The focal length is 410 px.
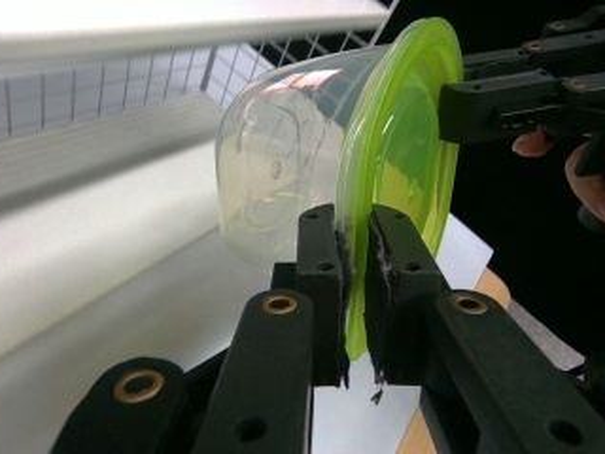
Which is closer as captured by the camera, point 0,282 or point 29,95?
point 0,282

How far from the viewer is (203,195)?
14.41 inches

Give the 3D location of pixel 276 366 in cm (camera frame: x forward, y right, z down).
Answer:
(5.3, -0.3, 1.8)

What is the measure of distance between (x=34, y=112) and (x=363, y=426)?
36.5cm

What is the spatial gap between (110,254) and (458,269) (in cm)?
37.0

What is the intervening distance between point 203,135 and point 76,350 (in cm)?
23.7

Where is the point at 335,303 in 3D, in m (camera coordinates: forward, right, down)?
(0.074, 0.006, 0.014)

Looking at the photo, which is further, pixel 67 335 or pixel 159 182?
pixel 159 182

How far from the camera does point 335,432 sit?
0.292 m

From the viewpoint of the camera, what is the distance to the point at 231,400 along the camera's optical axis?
0.159 feet

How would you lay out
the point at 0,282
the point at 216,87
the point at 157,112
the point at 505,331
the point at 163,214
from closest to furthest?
the point at 505,331 < the point at 0,282 < the point at 163,214 < the point at 157,112 < the point at 216,87

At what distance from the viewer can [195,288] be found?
319mm

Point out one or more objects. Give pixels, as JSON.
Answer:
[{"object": "clear tub", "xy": [278, 171]}]

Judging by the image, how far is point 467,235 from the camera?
1.738 ft

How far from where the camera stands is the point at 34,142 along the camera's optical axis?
1.064 feet

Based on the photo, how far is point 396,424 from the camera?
1.040ft

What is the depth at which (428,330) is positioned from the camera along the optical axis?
2.81 inches
